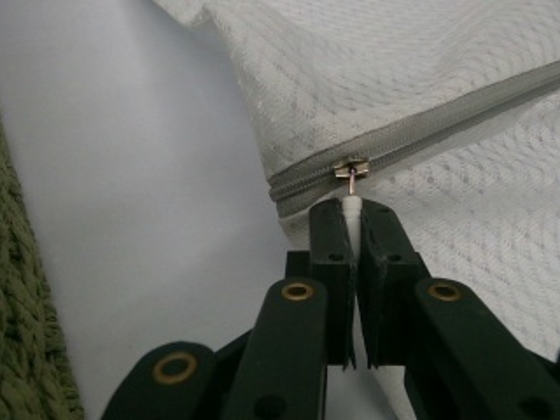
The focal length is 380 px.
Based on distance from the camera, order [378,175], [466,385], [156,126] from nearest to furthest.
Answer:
[466,385]
[378,175]
[156,126]

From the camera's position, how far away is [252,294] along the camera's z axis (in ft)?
0.416

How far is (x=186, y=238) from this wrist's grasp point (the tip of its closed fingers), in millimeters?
57

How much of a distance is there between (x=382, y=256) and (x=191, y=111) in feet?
0.400

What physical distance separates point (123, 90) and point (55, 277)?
0.088 meters

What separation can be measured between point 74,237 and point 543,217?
175mm

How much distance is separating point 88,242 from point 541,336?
149mm

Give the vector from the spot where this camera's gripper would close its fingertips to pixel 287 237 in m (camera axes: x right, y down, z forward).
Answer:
(-0.016, 0.002, 0.016)

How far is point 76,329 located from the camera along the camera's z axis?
0.399 ft

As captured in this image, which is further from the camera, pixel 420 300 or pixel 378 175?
pixel 378 175

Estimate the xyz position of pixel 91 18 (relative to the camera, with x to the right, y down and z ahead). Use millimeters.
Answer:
(-97, -99, 203)

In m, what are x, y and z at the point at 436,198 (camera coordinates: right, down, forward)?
(0.058, -0.004, 0.136)

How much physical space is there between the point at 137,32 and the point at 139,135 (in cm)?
7.0

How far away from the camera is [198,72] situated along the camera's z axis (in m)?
0.182

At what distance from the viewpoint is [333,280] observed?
0.254 feet

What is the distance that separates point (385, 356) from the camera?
0.249 ft

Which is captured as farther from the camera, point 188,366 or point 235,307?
point 235,307

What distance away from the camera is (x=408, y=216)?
131 mm

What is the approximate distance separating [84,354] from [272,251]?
0.064m

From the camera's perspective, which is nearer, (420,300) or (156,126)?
(420,300)

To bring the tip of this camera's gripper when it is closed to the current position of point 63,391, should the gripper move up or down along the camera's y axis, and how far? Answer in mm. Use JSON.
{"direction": "down", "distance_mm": 40}

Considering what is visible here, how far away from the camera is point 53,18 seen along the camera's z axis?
0.203 meters

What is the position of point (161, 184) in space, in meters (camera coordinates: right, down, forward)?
(-0.045, -0.010, 0.149)

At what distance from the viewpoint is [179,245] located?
13.6 centimetres

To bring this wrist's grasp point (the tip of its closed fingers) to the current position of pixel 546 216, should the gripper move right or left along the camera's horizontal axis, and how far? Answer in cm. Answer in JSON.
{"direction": "right", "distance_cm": 8.7}

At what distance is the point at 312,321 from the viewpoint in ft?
0.207

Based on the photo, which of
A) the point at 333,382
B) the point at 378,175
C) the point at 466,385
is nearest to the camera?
the point at 466,385
